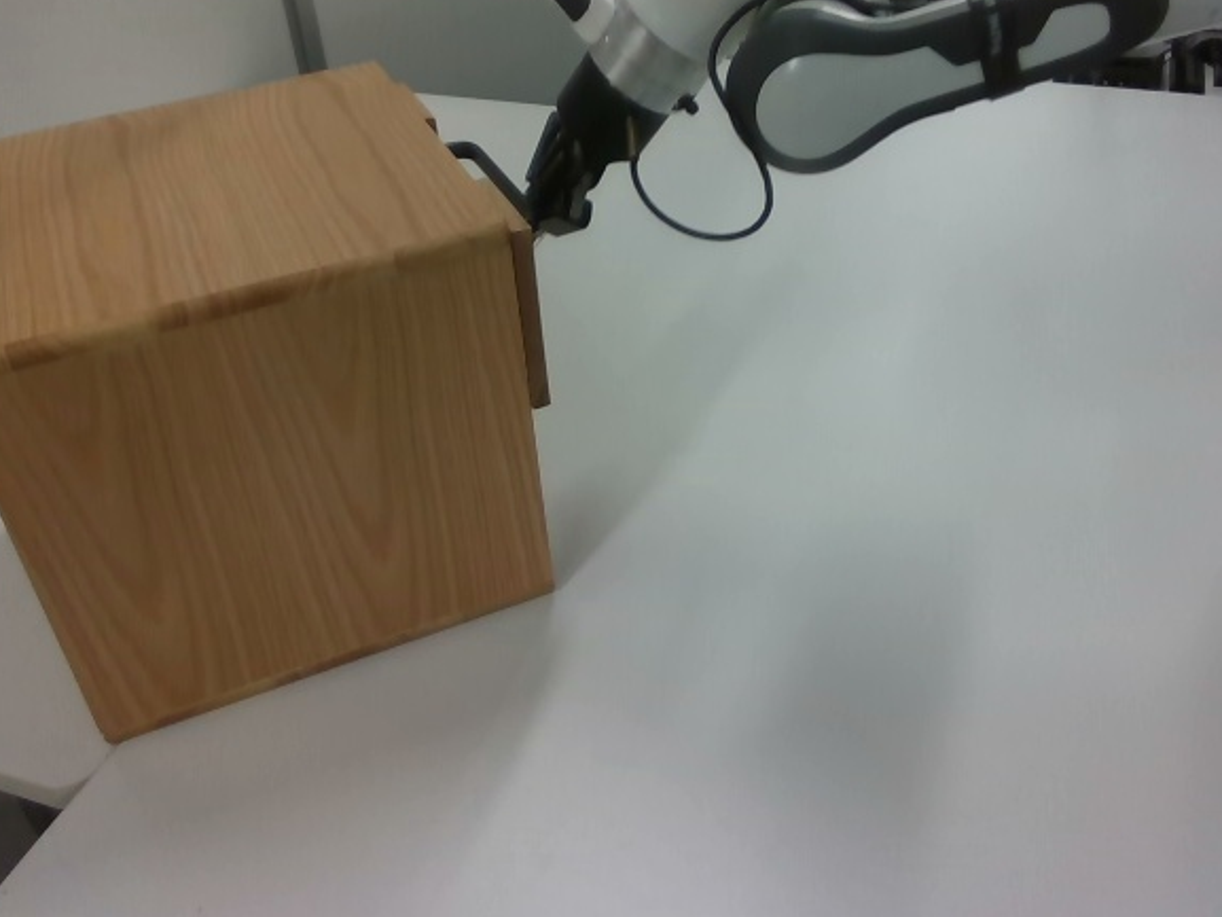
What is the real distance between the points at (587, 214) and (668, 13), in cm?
16.1
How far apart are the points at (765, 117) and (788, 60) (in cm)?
3.7
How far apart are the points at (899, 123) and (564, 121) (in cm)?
25.3
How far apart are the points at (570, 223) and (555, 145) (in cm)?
6.8
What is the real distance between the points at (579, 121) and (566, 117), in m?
0.012
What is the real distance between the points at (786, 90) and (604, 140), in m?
0.186
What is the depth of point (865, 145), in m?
0.807
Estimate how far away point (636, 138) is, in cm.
93.2
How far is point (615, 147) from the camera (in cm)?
93.2
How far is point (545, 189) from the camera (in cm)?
98.2
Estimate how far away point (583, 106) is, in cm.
92.0
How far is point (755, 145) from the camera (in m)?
0.822
